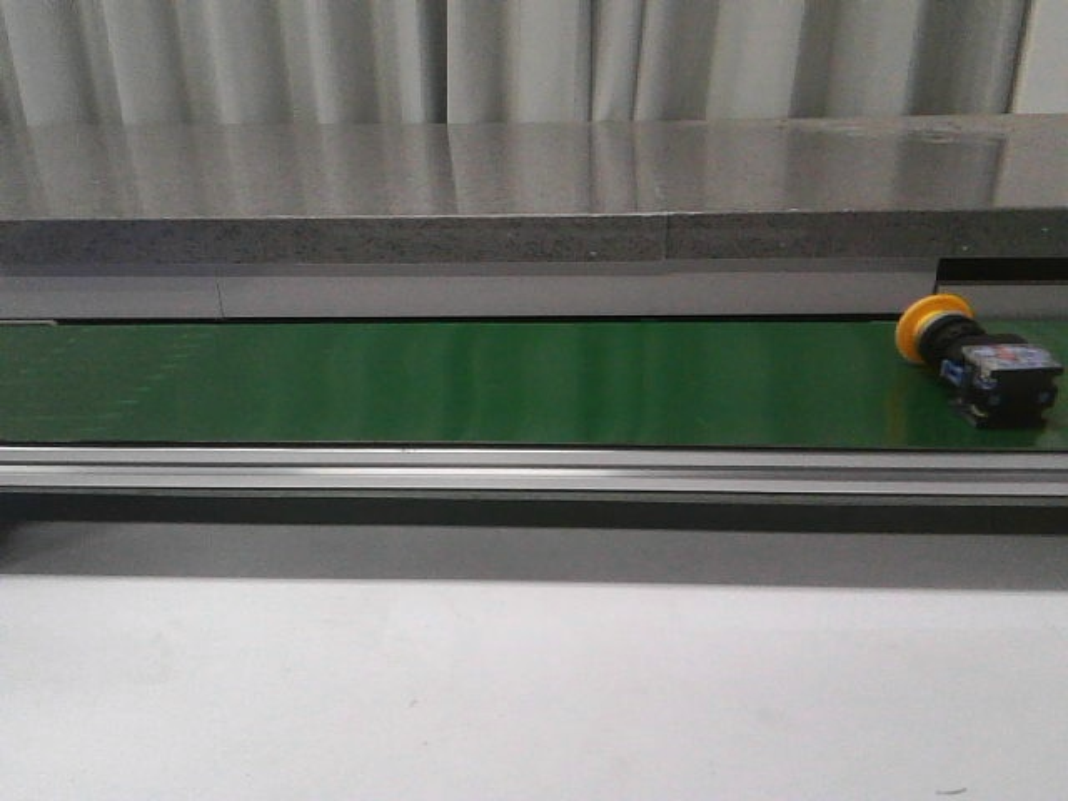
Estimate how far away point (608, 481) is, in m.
0.363
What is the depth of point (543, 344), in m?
0.461
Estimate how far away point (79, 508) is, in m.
0.439
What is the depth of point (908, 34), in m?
1.170
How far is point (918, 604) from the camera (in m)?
0.357
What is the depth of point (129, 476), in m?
0.374
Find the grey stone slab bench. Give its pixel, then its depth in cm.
(992, 182), 121.0 cm
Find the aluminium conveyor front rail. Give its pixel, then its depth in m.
(272, 471), 0.369 m
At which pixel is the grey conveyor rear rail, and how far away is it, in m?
(957, 287), 0.671 m
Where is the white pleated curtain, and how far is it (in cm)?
(64, 62), 125.8 cm
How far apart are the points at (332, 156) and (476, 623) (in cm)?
106.5
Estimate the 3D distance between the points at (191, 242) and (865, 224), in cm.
53.7
